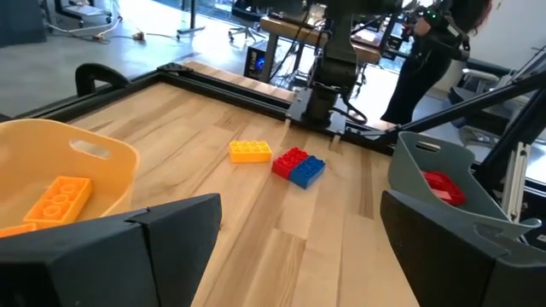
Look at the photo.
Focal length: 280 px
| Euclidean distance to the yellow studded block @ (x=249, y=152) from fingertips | 33.3 cm |
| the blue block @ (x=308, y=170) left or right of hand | right |
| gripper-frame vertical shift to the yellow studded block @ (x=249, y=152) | 8.8 cm down |
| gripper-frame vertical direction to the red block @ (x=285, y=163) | down |
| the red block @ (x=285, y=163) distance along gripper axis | 30.7 cm |
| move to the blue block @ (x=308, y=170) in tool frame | 3.9 cm right / 11.3 cm down / 29.9 cm forward |
